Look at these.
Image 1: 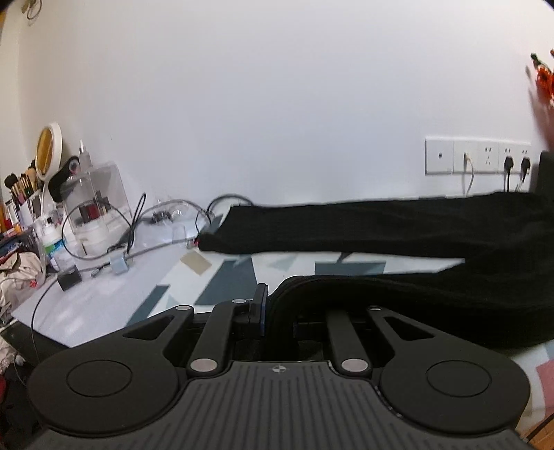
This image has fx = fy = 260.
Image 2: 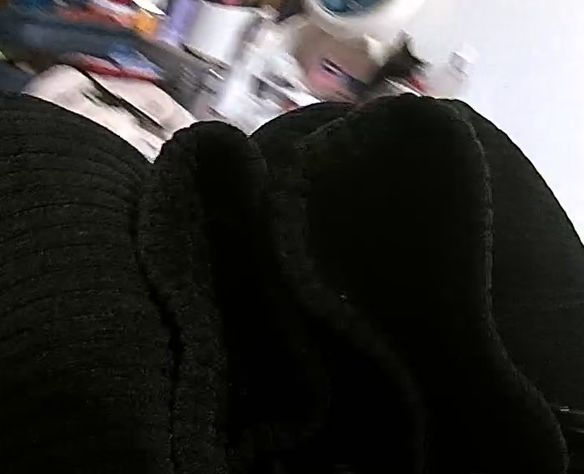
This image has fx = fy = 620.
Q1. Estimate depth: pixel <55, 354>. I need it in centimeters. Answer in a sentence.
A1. The camera is 8.4 cm from pixel <55, 354>.

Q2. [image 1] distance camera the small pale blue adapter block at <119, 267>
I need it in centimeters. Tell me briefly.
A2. Depth: 47.9 cm.

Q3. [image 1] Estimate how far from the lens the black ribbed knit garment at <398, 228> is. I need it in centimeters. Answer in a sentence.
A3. The camera is 44.9 cm from the black ribbed knit garment at <398, 228>.

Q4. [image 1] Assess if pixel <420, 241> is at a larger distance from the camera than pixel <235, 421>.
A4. Yes.

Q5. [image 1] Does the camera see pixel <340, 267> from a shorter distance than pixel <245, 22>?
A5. Yes.

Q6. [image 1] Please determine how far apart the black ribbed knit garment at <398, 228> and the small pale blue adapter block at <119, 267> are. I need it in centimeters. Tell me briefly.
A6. About 56.9 cm.

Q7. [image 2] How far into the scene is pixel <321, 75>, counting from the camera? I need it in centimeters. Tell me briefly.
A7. Somewhere near 98.6 cm.

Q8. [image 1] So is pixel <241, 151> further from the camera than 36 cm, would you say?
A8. Yes.

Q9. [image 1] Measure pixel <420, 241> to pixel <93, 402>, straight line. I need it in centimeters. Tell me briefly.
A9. Straight line: 44.7 cm.

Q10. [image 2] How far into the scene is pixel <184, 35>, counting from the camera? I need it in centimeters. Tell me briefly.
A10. About 97.1 cm.

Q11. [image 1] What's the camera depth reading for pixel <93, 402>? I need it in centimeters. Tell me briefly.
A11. Around 3.8 cm.

